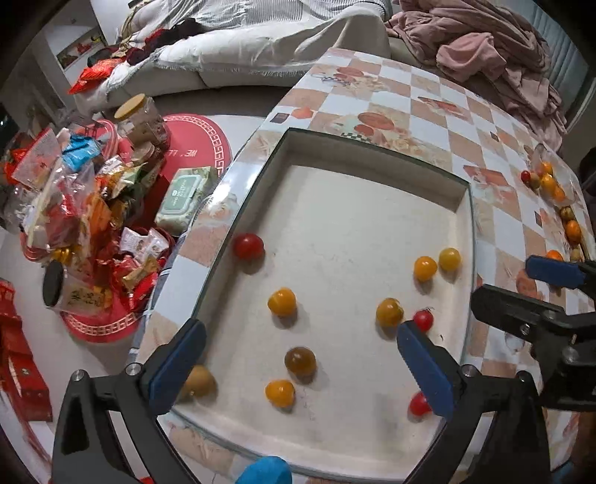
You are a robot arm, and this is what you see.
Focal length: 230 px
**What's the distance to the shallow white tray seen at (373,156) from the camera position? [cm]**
21.8 cm.

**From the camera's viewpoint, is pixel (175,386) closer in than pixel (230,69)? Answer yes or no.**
Yes.

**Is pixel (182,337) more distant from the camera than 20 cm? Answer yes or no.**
No.

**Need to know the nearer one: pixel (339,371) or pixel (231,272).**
Pixel (339,371).

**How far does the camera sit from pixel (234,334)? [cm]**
17.8 cm.

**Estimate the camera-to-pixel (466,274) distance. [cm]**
16.8 cm.

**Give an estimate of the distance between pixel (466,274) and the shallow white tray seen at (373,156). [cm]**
15.0 cm.

